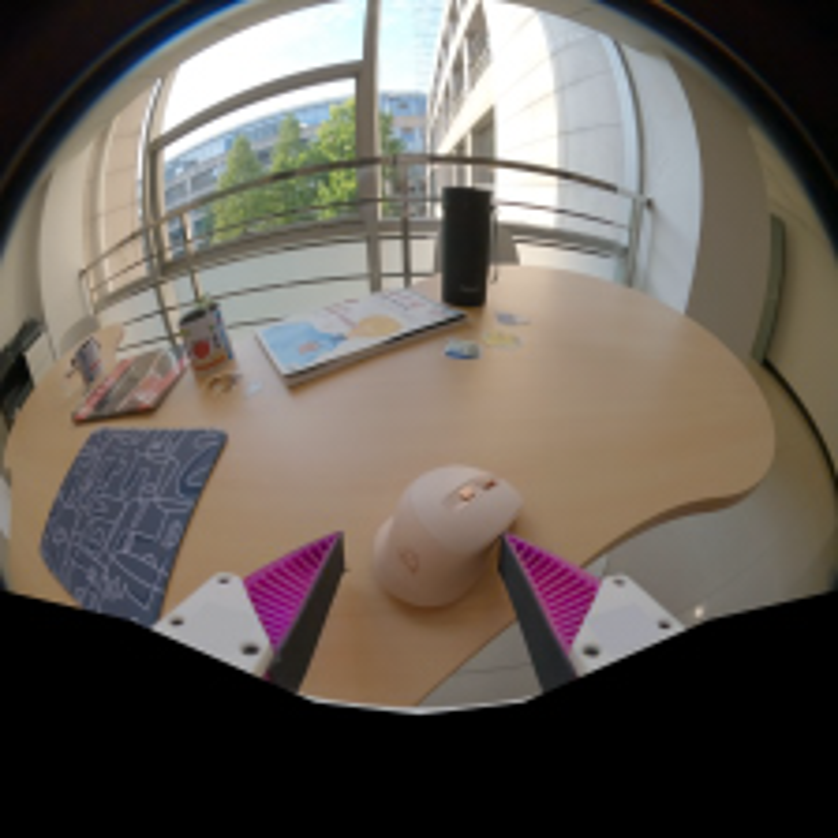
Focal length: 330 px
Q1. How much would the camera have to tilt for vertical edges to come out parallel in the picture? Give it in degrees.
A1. 40°.

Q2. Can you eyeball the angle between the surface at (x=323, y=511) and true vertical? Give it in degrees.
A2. 90°.

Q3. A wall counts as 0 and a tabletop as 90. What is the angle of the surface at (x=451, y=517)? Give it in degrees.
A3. 77°.

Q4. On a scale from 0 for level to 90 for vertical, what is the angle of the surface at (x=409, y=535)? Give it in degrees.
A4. 44°.

